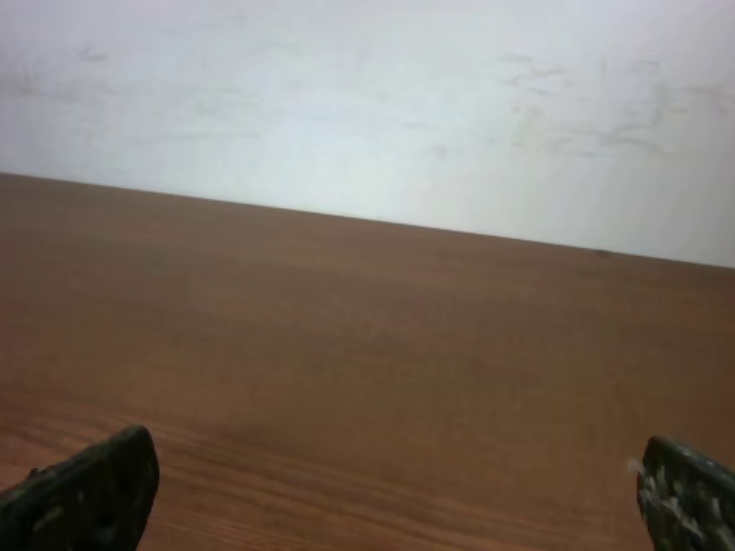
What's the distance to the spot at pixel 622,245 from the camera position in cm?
57.8

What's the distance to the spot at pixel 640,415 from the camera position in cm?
34.4

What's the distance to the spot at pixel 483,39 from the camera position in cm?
51.8

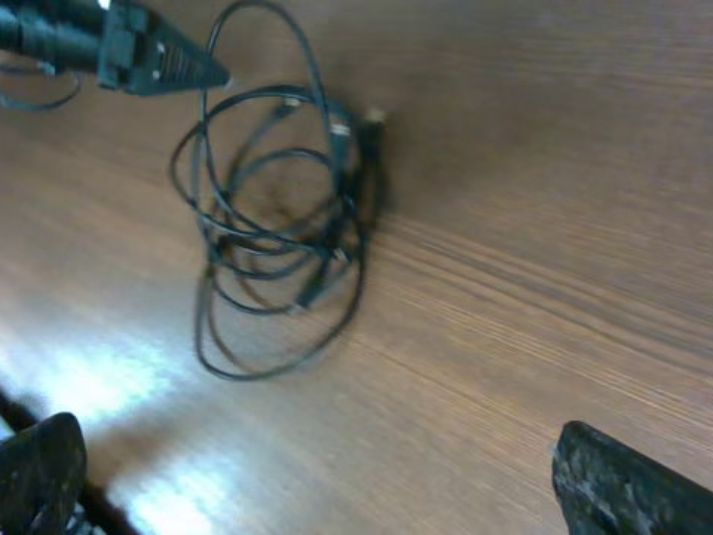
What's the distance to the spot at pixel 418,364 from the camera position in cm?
35.8

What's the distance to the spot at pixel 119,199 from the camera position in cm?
56.8

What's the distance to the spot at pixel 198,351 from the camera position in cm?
45.2

